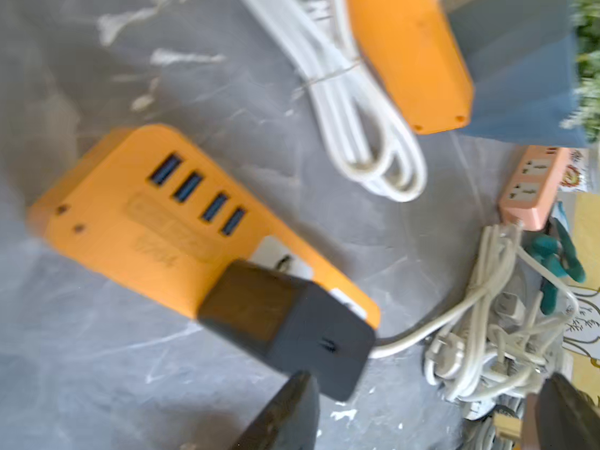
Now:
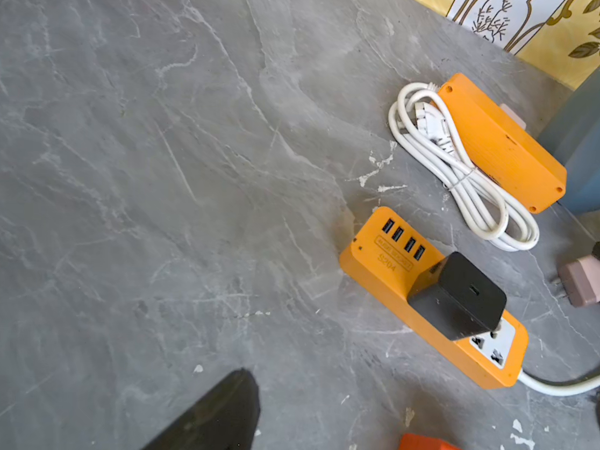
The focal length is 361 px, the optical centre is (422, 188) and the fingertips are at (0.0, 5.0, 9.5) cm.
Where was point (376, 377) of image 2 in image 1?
[121, 423]
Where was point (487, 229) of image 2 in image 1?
[356, 163]
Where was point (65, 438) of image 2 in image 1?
out of view
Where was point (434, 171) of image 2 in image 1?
[284, 46]
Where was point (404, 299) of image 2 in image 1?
[190, 315]
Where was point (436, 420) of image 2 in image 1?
[232, 442]
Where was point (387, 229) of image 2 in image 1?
[163, 177]
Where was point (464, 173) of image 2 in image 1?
[339, 66]
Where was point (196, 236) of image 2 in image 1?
out of view
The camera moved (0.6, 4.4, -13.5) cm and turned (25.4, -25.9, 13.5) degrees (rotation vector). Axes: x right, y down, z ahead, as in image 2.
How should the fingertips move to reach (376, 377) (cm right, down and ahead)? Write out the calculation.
Same point in image 1: (121, 423)
Lens distortion: small
Without the rotation = (121, 423) rotated by (-25.4, 25.9, -13.5) degrees = (341, 718)
Shift in y = 718 - 377 = 341 px
Pixels from centre = 718 - 188 = 530 px
Depth = (focal length * move down - pixels from centre * move ahead) / shift = (361 * 4.4 - 530 * (-13.5)) / 341 = (1588.4 - (-7155)) / 341 = 8743.4 / 341 = 25.6 cm
Right of the camera ≈ -3.3 cm
Down from the camera ≈ 12.6 cm
Offset = (right, down, depth) - fingertips = (-3.3, 12.6, 25.6) - (0.0, 5.0, 9.5) = (-3.3, 7.6, 16.1) cm
Would the fingertips close on that exact spot? no
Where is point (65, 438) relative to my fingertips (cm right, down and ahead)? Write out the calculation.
Same point in image 1: out of view, so can't triangulate
Depth by eye ≈ 18.0 cm
Right of the camera ≈ -17.9 cm
Down from the camera ≈ 11.7 cm
Offset = (right, down, depth) - fingertips = (-17.9, 11.7, 18.0) - (0.0, 5.0, 9.5) = (-17.9, 6.7, 8.5) cm
Would the fingertips close on that exact spot? no
